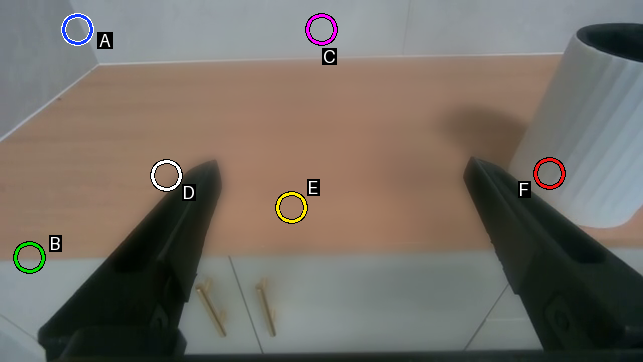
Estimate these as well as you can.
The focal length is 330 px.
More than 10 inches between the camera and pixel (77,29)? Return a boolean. true
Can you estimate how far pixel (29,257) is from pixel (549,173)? 25.6 inches
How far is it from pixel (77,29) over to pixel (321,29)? 23.2 inches
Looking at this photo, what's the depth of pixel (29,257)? 15.1 inches
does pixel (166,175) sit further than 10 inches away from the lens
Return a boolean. true
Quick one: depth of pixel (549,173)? 15.8 inches
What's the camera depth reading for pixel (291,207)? 17.2 inches
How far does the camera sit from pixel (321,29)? 31.4 inches
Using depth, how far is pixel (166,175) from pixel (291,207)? 8.2 inches
